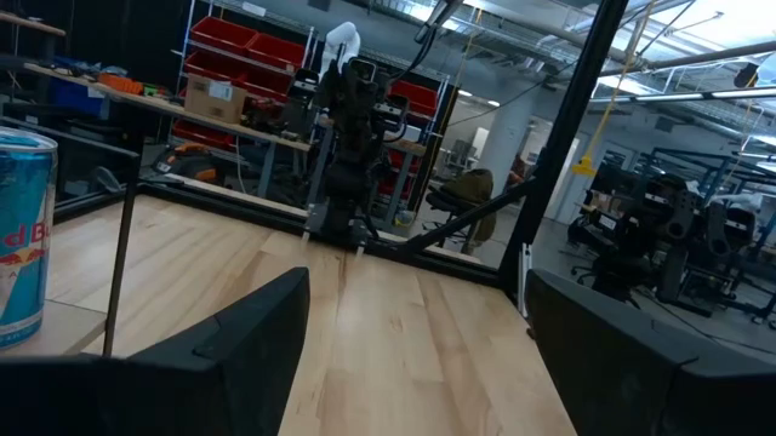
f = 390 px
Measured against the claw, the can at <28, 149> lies left.
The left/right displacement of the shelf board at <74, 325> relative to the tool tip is 249 millimeters to the left.
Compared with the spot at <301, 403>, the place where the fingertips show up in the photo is higher.
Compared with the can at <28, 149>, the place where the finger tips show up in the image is lower.
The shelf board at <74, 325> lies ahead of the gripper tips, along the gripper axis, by 151 millimeters.
